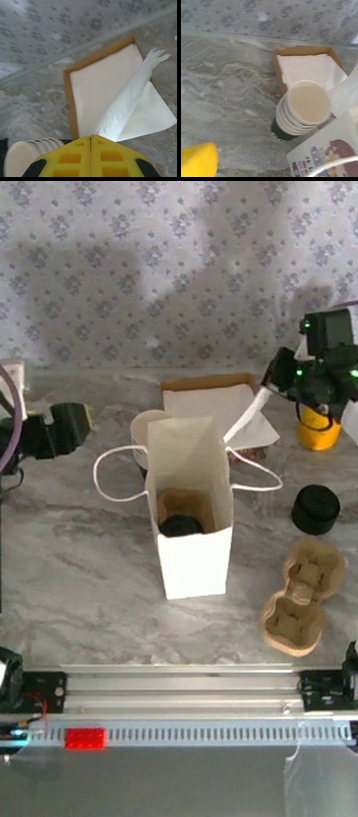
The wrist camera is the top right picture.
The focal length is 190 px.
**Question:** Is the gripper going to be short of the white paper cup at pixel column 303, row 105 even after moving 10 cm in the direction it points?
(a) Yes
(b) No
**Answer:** (a)

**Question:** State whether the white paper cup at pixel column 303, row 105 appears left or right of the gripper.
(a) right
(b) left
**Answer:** (a)

